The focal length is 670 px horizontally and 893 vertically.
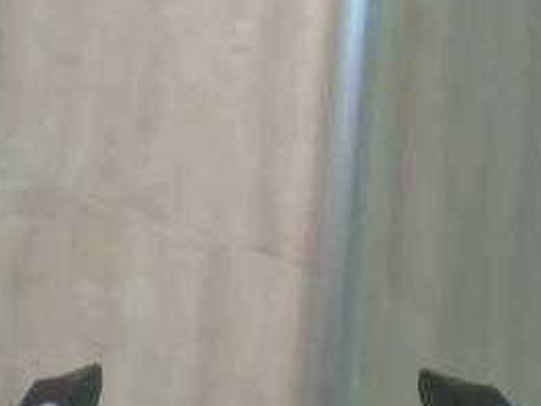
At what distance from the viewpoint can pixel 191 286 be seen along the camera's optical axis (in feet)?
2.117

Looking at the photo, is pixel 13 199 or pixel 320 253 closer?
pixel 13 199

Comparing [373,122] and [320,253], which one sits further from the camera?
[373,122]

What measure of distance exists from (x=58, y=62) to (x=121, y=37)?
6.6 cm

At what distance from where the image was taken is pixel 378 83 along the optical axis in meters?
0.846

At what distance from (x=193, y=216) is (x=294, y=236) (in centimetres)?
13.2

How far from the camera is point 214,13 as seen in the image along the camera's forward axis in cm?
67.9

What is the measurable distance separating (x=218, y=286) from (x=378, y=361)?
0.762 feet

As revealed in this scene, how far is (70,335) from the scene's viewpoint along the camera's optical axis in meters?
0.559

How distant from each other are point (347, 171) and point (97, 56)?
33.9cm

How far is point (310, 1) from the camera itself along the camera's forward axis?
77.7 centimetres

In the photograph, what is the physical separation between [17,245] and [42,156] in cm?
5.9

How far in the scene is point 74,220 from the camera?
0.568m

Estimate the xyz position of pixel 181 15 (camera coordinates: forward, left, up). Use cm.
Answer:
(65.1, 8.9, 14.0)

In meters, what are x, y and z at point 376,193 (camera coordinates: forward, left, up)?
(0.826, -0.128, 0.010)

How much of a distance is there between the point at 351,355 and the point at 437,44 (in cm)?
31.8

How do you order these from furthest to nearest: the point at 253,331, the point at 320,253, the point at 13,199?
1. the point at 320,253
2. the point at 253,331
3. the point at 13,199

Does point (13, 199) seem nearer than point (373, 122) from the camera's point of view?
Yes

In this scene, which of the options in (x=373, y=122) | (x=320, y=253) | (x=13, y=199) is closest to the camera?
(x=13, y=199)

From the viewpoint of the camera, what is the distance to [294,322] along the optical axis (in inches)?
29.00

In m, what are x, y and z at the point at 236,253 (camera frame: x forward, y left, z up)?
(0.685, 0.036, -0.038)

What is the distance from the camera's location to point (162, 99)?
2.075ft

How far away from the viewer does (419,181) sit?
83.1cm
